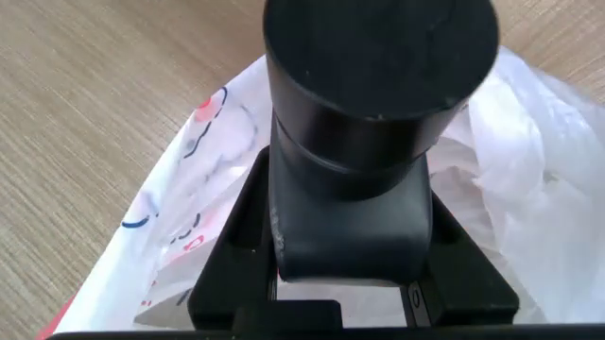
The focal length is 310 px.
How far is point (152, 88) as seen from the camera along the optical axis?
0.263 m

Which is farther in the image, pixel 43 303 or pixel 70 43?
pixel 70 43

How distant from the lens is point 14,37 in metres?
0.255

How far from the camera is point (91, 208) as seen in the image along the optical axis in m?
0.226

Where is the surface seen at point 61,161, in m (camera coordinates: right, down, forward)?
(-0.182, -0.006, 0.232)

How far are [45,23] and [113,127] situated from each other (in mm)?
117

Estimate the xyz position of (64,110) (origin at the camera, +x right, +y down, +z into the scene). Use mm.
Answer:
(-189, -48, 244)

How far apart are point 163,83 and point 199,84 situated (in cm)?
3.1

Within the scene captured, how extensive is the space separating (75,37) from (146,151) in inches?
4.97

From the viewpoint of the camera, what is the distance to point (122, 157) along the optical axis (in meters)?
0.241

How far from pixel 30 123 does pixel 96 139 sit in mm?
50

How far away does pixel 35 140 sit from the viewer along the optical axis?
0.766 ft

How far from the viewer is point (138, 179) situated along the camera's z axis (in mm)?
238

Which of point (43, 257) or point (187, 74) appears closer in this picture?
point (43, 257)

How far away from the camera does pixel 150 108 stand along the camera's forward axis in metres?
0.257

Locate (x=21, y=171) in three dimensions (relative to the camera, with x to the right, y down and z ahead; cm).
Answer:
(-20.7, 0.1, 22.5)

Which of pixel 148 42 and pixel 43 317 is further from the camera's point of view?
pixel 148 42

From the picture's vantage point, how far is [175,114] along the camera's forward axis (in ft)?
0.851

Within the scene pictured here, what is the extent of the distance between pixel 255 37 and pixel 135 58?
11.0 cm

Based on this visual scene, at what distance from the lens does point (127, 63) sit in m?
0.266

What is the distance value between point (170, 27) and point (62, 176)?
6.25 inches
